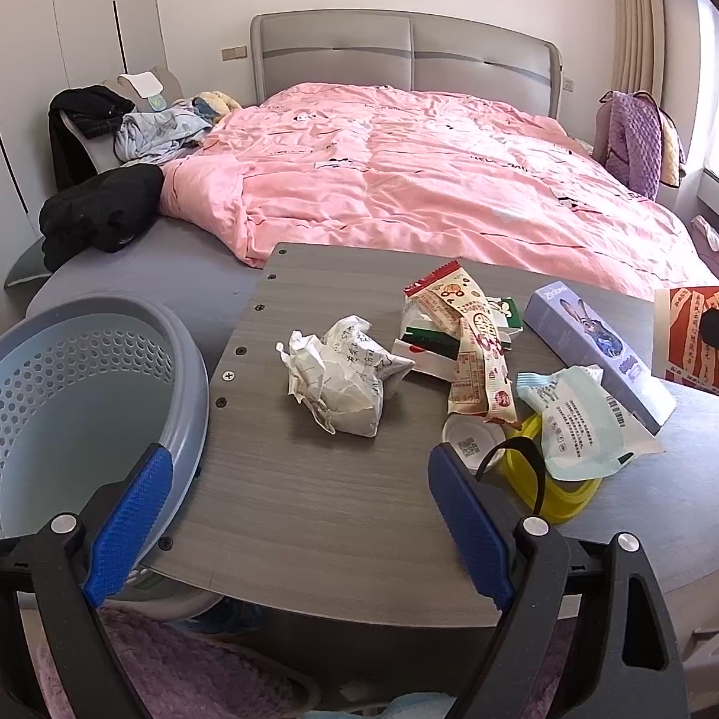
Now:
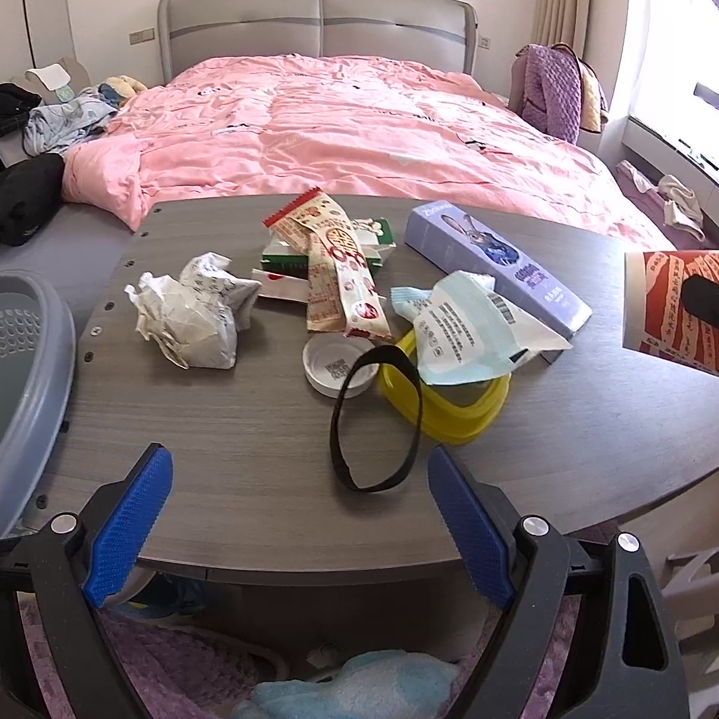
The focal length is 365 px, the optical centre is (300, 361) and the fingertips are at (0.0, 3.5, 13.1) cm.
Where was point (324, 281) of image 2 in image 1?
[471, 368]
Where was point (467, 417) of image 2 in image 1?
[570, 502]
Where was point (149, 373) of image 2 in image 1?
[289, 430]
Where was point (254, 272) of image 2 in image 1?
[396, 342]
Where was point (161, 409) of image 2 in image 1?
[303, 469]
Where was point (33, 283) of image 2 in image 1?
[158, 314]
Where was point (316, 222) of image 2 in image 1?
[462, 303]
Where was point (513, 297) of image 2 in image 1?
[617, 392]
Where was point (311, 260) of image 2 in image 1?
[462, 346]
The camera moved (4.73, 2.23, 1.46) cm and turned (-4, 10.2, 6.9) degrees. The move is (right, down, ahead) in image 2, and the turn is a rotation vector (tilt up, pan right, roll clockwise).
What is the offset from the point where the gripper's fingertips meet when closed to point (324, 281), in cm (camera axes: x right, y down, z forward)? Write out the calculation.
In image 1: (471, 368)
Lens distortion: too large to triangulate
Depth by eye ≈ 18.6 cm
Right of the camera = (x - centre x) * depth / focal length = (324 - 300) * 18.6 / 365 = 1.2 cm
Down from the camera = (y - centre y) * depth / focal length = (281 - 361) * 18.6 / 365 = -4.1 cm
From the fingertips = (right, down, depth) - fingertips = (1.2, -4.1, 18.6) - (0.0, 3.5, 13.1) = (1.2, -7.6, 5.5) cm
If I closed now, would that point be between the fingertips? no
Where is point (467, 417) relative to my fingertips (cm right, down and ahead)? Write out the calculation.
In image 1: (570, 502)
Lens distortion: too large to triangulate
Depth by eye ≈ 16.2 cm
Right of the camera ≈ 8.1 cm
Down from the camera ≈ 2.7 cm
From the fingertips = (right, down, depth) - fingertips = (8.1, 2.7, 16.2) - (0.0, 3.5, 13.1) = (8.1, -0.8, 3.1) cm
If I closed now, would that point be between the fingertips? no
